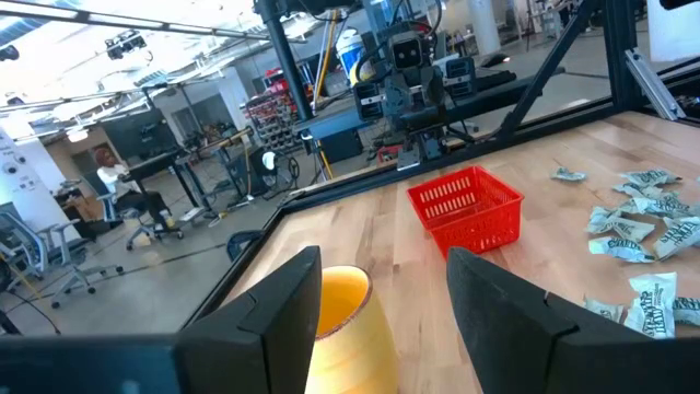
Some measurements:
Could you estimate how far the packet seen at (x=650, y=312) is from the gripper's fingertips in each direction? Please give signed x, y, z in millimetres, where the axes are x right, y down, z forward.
185, 54, 121
